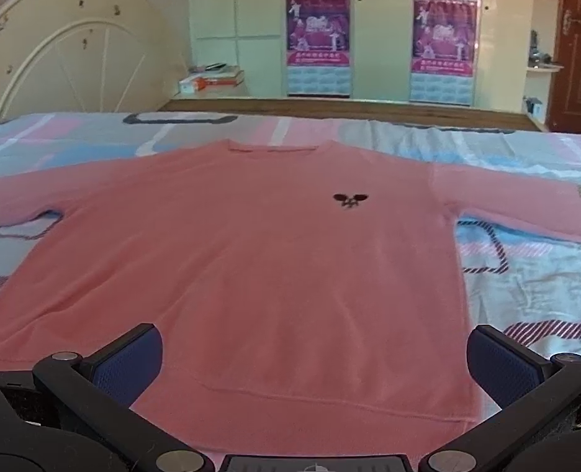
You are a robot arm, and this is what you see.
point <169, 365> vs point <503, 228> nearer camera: point <169, 365>
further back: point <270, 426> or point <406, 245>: point <406, 245>
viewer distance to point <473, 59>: 245.1 cm
